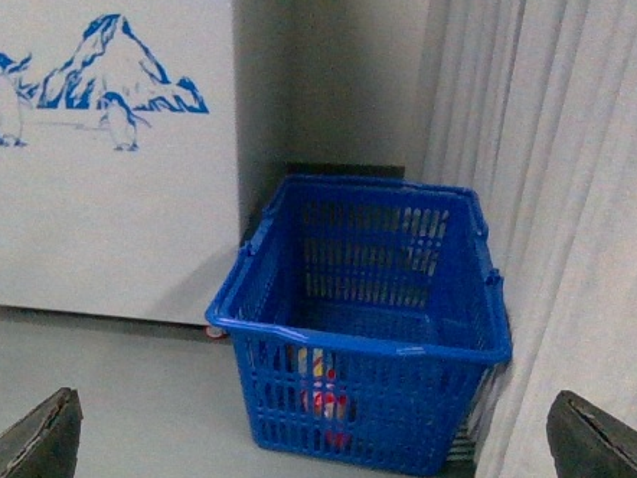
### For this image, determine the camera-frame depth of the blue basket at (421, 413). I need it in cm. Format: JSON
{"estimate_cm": 69.8}

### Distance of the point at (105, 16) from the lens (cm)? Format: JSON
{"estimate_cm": 70.6}

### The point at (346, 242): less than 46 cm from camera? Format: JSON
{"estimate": false}

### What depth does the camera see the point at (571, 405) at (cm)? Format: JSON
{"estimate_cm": 9.8}

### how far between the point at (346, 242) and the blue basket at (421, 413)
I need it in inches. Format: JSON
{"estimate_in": 15.6}

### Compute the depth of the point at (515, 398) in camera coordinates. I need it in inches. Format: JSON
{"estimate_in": 23.2}

